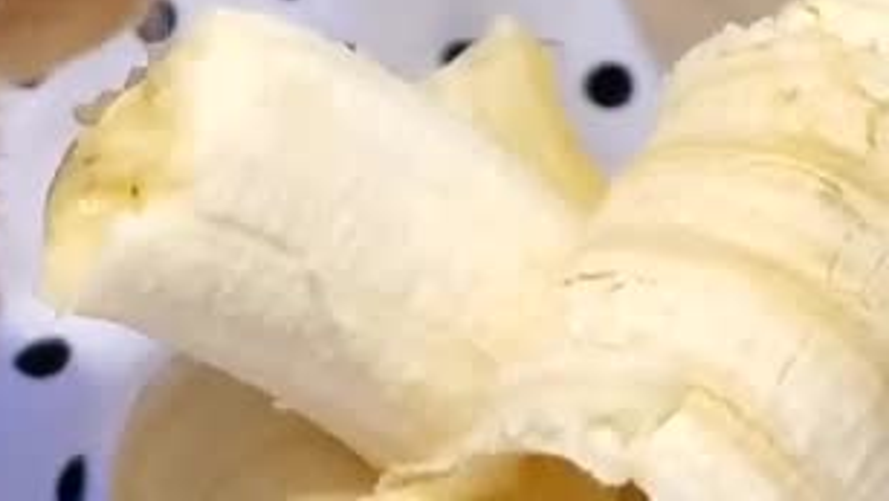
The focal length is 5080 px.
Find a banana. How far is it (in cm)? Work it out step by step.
Pixel: (305, 233)
Endpoints: (79, 140), (531, 325)
Span in pixels = √((531 - 79)² + (325 - 140)²) = 488 px
Physical span ≈ 4.9 cm
Distance = focal length × physical span / span in pixels = 5080 × 4.9 / 488 = 51.0 cm
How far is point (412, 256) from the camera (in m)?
0.511
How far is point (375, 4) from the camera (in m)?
0.626
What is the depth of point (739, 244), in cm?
49.8
